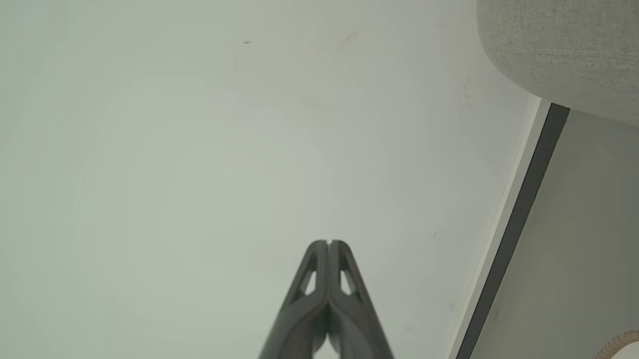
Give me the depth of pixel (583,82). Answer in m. 0.241m
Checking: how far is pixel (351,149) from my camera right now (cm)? 65.2cm
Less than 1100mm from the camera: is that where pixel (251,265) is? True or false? true
